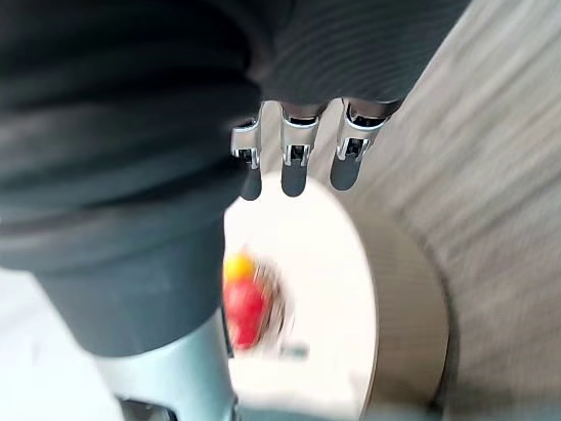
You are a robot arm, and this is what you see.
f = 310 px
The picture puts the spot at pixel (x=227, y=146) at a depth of six centimetres.
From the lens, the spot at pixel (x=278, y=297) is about sixty centimetres away.
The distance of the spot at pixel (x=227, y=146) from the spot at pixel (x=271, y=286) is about fifty-seven centimetres.
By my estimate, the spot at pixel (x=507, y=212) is fifty-seven centimetres from the camera.
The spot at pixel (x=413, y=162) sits seventy-two centimetres from the camera.
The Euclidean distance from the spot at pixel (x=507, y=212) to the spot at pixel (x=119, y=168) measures sixty-seven centimetres.
